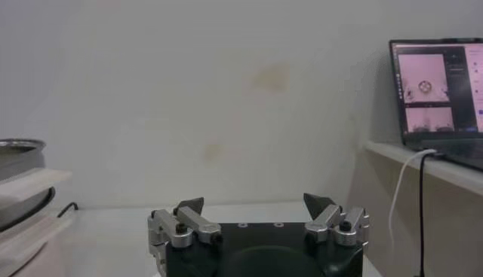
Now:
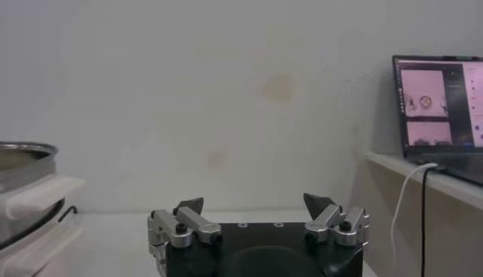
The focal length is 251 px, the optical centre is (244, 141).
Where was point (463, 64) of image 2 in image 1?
[465, 46]
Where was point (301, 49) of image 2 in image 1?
[294, 38]
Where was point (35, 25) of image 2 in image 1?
[28, 25]
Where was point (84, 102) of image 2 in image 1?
[79, 100]
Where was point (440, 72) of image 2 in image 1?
[440, 56]
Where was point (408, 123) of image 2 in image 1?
[407, 109]
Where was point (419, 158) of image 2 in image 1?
[419, 145]
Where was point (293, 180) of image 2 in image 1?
[290, 171]
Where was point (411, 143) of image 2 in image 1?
[411, 130]
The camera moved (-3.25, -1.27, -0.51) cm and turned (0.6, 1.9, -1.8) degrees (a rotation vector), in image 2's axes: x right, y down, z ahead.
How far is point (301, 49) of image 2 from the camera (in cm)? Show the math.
Match in image 1: (294, 38)
Lens distortion: small
Without the rotation = (294, 38) rotated by (-0.6, -1.9, 1.8) degrees = (288, 43)
Parallax in x = 288 − 301 = -13 px
Pixels from centre = 288 − 244 = 44 px
Depth = (focal length × move right − pixels from centre × move ahead) / parallax = (251 × (-3.25) − 44 × (-0.51)) / (-13) = (-815.75 − (-22.44)) / (-13) = -793.31 / (-13) = 61.0 cm
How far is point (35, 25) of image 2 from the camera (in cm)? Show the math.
Match in image 1: (28, 25)
Lens distortion: small
Without the rotation = (28, 25) rotated by (-0.6, -1.9, 1.8) degrees = (18, 18)
Parallax in x = 18 − 35 = -17 px
Pixels from centre = 18 − 244 = -226 px
Depth = (focal length × move right − pixels from centre × move ahead) / parallax = (251 × (-3.25) − (-226) × (-0.51)) / (-17) = (-815.75 − 115.26) / (-17) = -931.01 / (-17) = 54.8 cm
